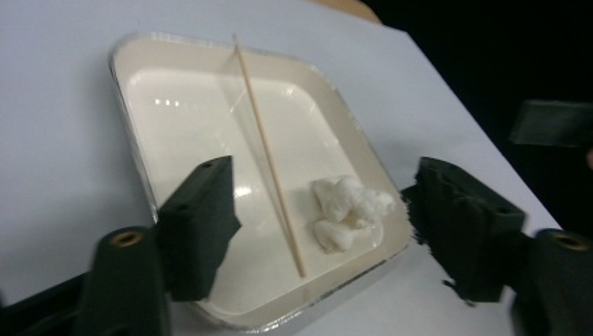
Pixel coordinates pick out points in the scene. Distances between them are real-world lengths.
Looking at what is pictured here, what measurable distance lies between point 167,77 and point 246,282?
0.119m

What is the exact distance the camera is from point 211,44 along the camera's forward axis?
7.12 inches

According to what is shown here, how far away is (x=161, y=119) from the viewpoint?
154 millimetres

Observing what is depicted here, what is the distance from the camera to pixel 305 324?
138 mm

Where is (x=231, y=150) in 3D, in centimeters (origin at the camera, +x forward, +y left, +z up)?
(16.8, 3.6, 1.0)

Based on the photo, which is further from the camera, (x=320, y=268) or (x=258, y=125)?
(x=258, y=125)

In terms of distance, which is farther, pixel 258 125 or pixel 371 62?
pixel 371 62

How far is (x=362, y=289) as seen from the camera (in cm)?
16.7

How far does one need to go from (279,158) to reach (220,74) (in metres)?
0.068

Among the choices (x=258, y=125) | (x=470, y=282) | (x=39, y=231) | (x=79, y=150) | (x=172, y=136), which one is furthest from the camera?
(x=258, y=125)

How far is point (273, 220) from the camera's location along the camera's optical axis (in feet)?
0.518

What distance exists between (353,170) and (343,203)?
6.6 cm

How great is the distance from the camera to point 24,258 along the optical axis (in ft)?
0.322

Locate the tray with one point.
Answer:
[133, 105]

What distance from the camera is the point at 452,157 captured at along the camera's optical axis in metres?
0.332

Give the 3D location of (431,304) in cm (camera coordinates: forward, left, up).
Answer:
(19.0, -8.5, -8.6)

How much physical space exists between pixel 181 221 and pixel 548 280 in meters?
0.074

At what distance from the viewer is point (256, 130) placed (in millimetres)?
187
